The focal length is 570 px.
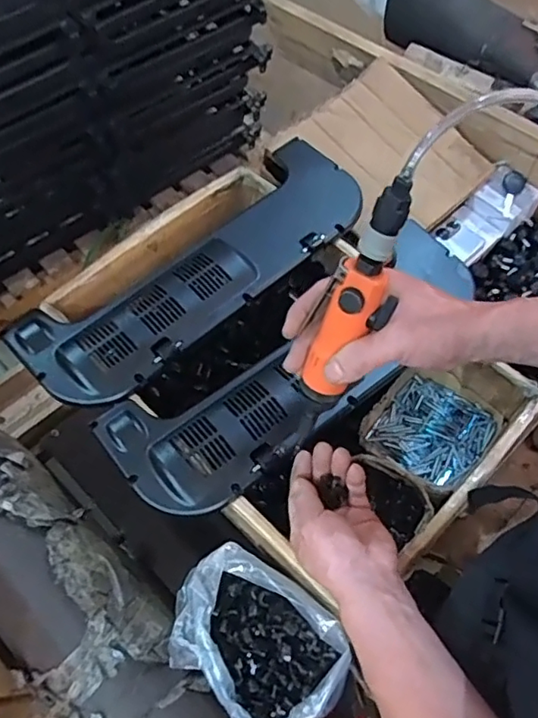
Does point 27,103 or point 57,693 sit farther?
point 27,103

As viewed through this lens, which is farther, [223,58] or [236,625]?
[223,58]

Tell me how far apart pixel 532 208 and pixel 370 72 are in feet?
1.110

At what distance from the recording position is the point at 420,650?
0.432 meters

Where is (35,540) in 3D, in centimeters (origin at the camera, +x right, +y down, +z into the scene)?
(-22.7, 18.5, 58.3)

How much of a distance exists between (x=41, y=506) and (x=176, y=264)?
321 mm

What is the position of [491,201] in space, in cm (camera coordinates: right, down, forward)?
(35.4, -24.0, 87.7)

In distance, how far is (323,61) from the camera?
109.3 cm

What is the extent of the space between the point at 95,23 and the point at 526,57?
0.899 meters

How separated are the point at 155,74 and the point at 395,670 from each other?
5.933 ft

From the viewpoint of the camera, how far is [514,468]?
830 millimetres

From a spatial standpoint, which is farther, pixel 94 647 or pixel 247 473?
pixel 247 473

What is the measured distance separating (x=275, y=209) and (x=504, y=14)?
21.65 inches

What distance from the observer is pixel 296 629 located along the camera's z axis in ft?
1.825

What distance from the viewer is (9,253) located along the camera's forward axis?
1730mm

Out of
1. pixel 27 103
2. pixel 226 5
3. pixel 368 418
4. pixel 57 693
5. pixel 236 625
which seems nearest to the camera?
pixel 57 693

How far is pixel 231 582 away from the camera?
583 mm

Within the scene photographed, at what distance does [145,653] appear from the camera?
20.89 inches

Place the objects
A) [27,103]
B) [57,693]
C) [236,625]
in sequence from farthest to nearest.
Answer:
[27,103] → [236,625] → [57,693]

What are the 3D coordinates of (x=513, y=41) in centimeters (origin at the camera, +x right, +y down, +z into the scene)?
(41.1, -51.5, 94.2)

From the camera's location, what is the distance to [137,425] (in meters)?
0.636

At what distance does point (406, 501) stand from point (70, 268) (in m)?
1.370

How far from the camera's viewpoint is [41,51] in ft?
4.428
